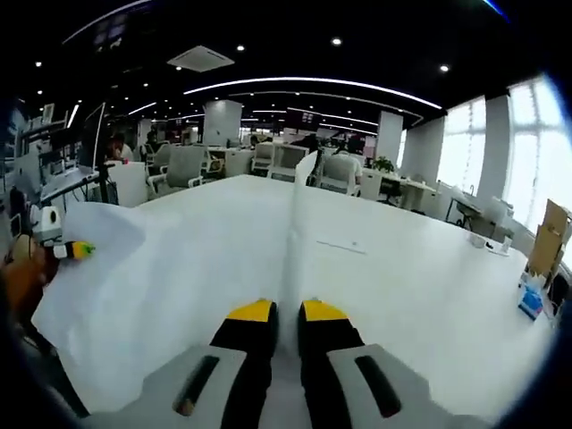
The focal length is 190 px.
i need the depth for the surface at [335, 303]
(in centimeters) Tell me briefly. About 27.6 cm from the camera.
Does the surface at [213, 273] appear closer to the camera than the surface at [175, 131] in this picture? yes
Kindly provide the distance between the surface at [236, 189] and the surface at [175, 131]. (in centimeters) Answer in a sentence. The distance is about 474.9 cm.
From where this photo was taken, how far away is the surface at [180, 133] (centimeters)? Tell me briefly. 415.7 cm from the camera.
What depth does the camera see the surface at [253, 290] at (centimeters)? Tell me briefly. 28.4 cm or so.
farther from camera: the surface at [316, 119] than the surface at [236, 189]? yes
